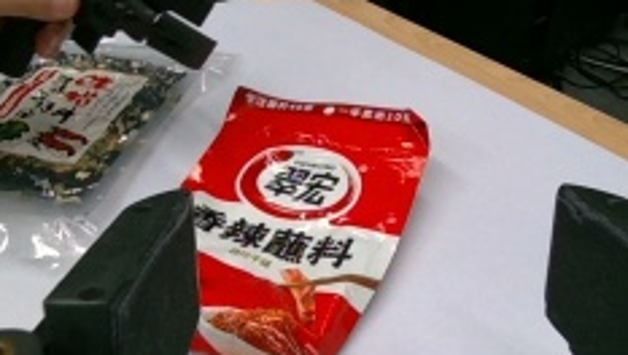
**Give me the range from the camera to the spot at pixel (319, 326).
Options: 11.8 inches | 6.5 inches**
11.8 inches

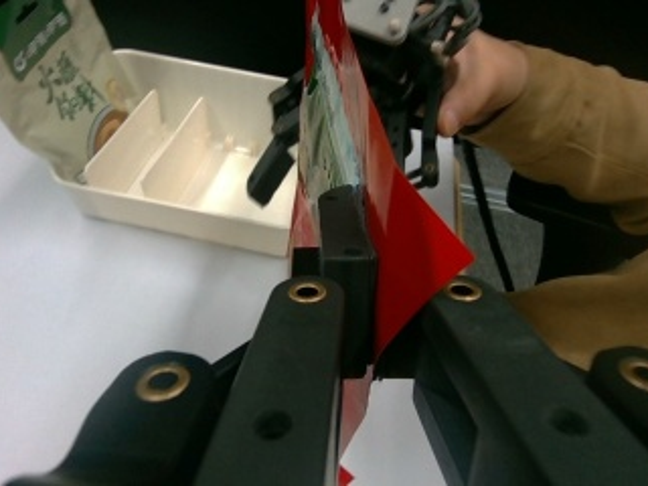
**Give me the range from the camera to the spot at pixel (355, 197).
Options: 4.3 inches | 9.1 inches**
4.3 inches

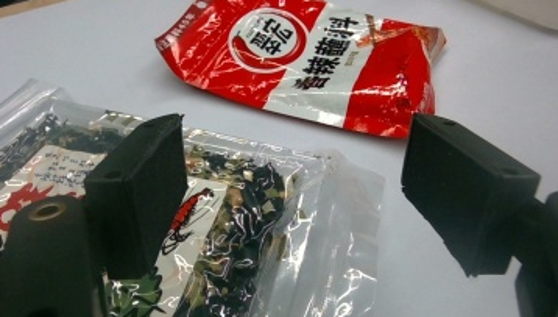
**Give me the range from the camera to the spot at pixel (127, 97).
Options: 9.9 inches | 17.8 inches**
9.9 inches

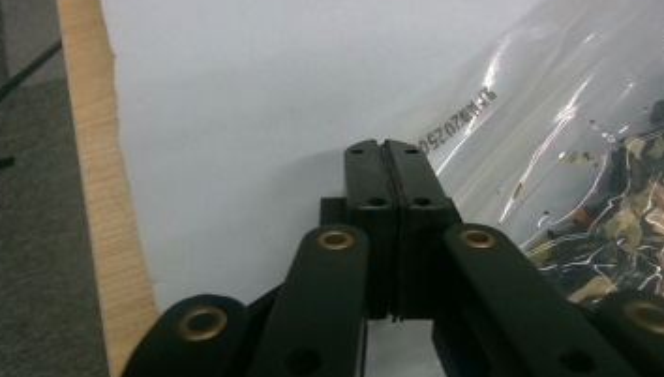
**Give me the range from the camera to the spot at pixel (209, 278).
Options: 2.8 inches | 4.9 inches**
4.9 inches

